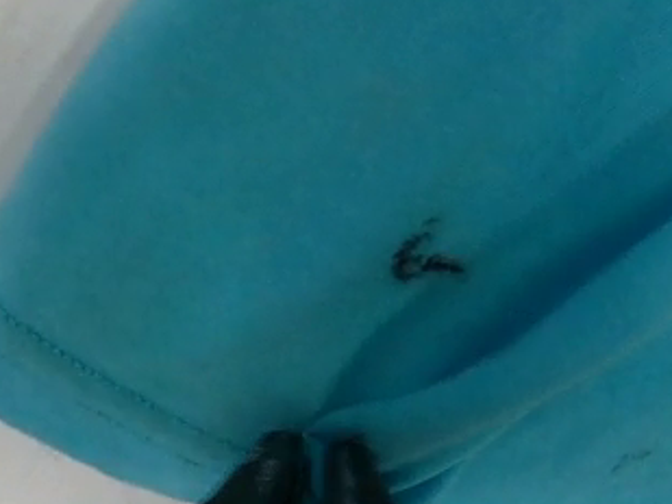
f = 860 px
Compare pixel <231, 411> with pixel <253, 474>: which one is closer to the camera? pixel <253, 474>
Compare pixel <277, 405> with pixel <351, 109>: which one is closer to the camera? pixel <351, 109>
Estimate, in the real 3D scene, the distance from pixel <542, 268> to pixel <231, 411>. 5.5cm
